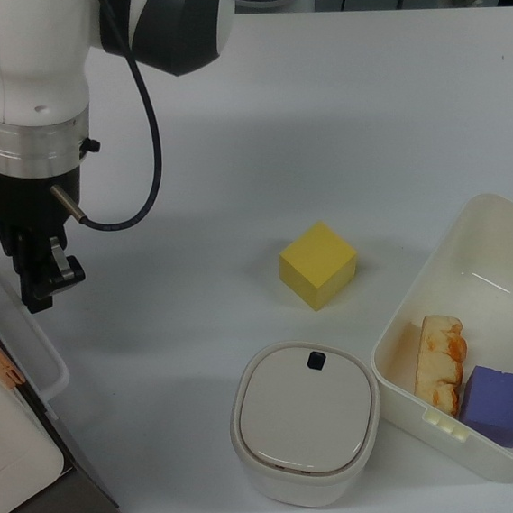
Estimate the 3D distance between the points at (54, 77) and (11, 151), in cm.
6.7
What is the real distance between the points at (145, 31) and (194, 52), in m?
0.038
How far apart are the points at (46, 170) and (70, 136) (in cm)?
3.1
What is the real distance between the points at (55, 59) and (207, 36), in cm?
11.7
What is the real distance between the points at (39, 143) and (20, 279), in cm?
19.3
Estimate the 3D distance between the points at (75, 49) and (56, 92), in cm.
3.4
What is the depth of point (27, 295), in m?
0.722
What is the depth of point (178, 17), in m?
0.571
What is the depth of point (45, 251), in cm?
64.8
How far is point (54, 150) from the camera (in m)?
0.577
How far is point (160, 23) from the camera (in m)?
0.573
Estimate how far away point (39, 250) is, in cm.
65.1
